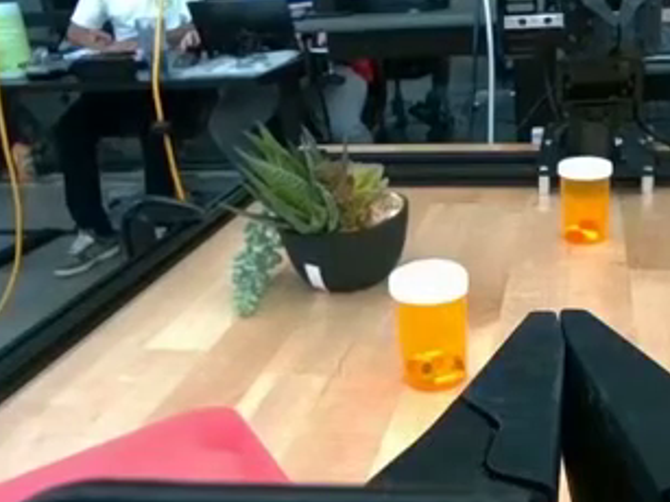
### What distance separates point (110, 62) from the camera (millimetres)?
2095 millimetres or so.

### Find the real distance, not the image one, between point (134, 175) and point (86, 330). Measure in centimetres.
Just about 298 centimetres.

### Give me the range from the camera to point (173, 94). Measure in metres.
Maybe 2.16 metres.

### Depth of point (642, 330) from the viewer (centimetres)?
Maybe 44 centimetres.

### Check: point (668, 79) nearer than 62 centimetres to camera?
No

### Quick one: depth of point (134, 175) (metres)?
It's 3.41 metres away.

